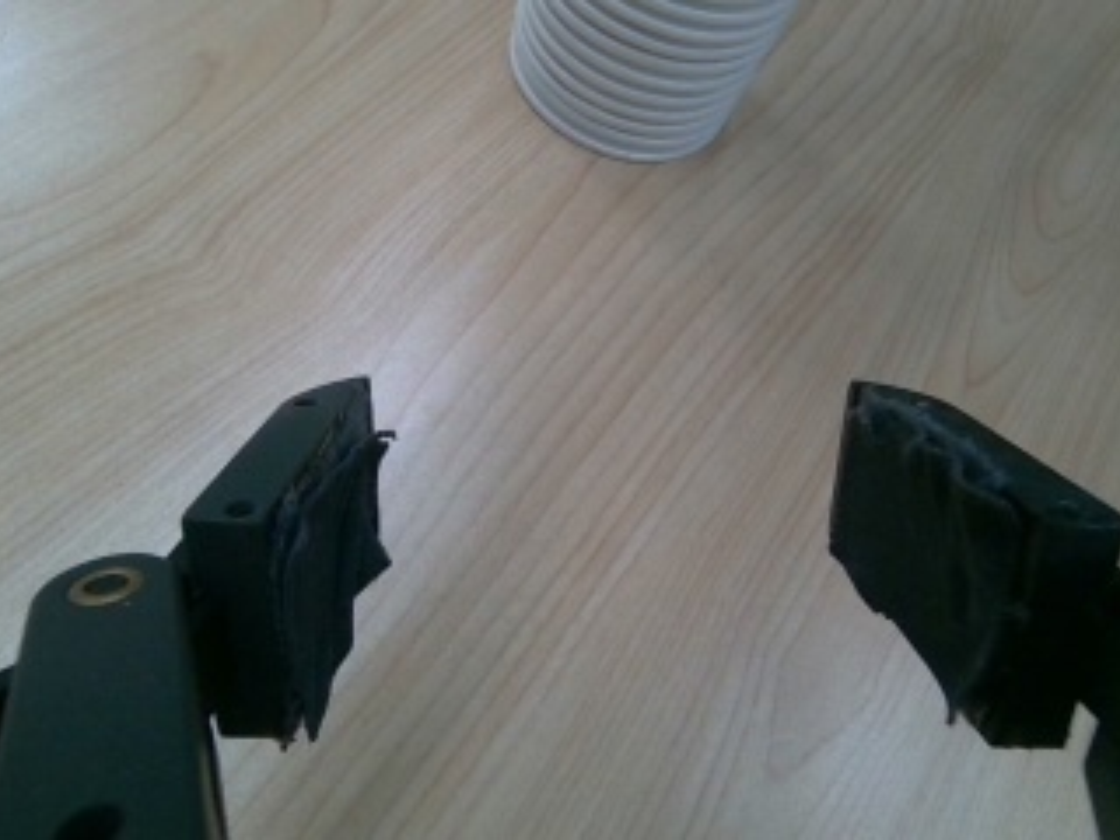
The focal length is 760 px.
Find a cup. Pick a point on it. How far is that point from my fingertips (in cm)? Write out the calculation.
Where the fingertips would meet: pixel (600, 463), depth ≈ 11.2 cm
Cup: pixel (631, 68), depth ≈ 19.8 cm
Ahead = object depth − fingertip depth = 19.8 − 11.2 = 8.6 cm
Right of the fingertips ≈ 1.6 cm
Down from the fingertips ≈ -9.9 cm
Total distance = √(ahead² + right² + down²) = √(8.6² + 1.6² + (-9.9)²) = 13.2 cm
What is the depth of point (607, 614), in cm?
16.8
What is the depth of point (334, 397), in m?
0.094
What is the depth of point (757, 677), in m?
0.169
